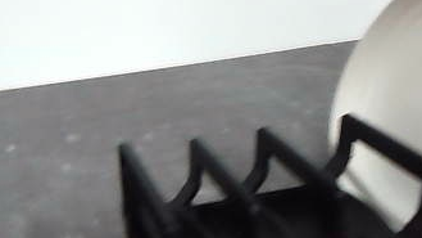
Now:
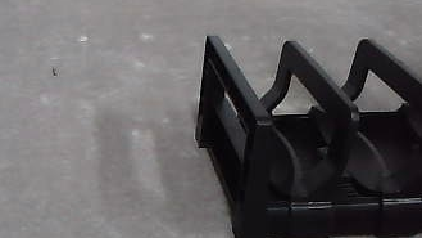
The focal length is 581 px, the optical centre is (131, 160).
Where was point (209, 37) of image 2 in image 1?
[121, 146]
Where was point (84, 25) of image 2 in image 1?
[11, 133]
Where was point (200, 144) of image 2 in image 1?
out of view
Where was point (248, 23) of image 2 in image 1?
[167, 111]
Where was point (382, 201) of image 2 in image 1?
out of view
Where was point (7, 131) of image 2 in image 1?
out of view
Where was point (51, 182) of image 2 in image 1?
out of view
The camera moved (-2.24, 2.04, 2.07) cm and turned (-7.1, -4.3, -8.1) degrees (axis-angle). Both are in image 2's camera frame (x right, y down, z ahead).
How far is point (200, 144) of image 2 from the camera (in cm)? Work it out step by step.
Same point in image 1: out of view, so can't triangulate
Estimated depth ~ 40.9 cm
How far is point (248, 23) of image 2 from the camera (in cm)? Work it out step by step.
Same point in image 1: (167, 111)
Lens distortion: small
Corrected for the turn = (167, 111) rotated by (7.1, 4.3, 8.1) degrees = (224, 46)
Disparity in x = 224 - 248 = -24 px
Pixels from centre = 224 - 131 = 93 px
Depth = (focal length * move right - pixels from centre * move ahead) / disparity = (581 * (-2.24) - 93 * 2.07) / (-24) = (-1301.44 - 192.51) / (-24) = -1493.95 / (-24) = 62.2 cm
